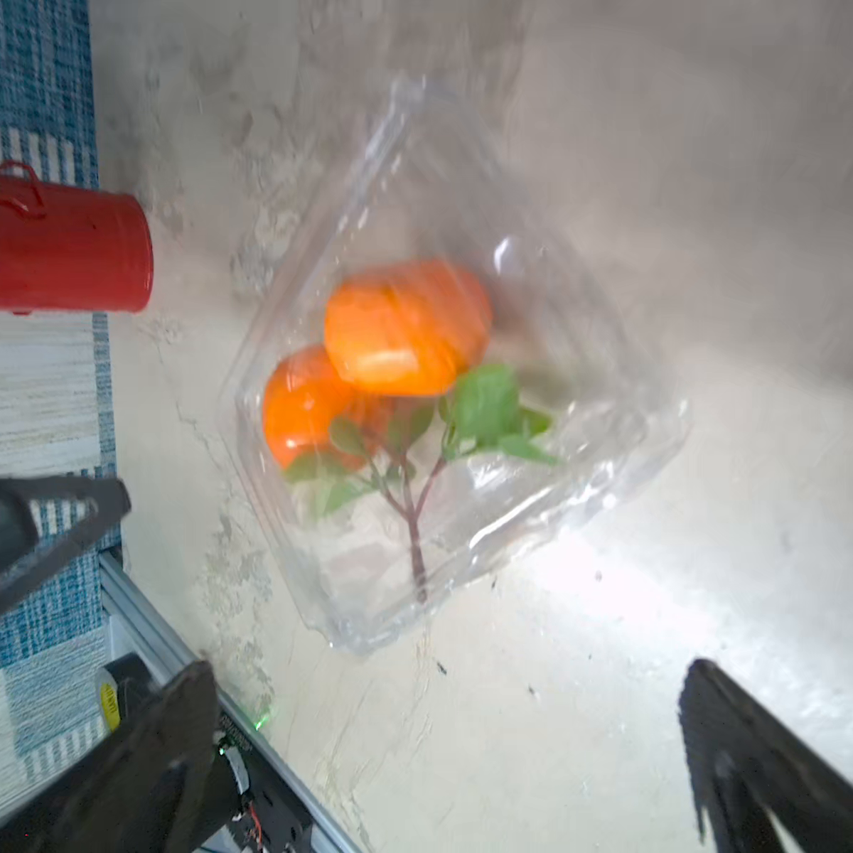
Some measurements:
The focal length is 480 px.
Question: left/right distance from the fingertips to the red bucket @ (x=51, y=244)
Answer in a sentence.
Answer: In the left-right direction, the red bucket @ (x=51, y=244) is displaced from the claw by 28.9cm to the left.

Question: Is the fruit @ (x=406, y=315) left or right of the gripper, and by how much? Answer in a sentence.
Answer: To be in line with the fruit @ (x=406, y=315), the fingertips should slide 1.7cm to the left.

Question: Please tell me the depth of the red bucket @ (x=51, y=244) as seen from the camera. Answer in a sentence.
Answer: The image puts the red bucket @ (x=51, y=244) at a depth of 34.3cm.

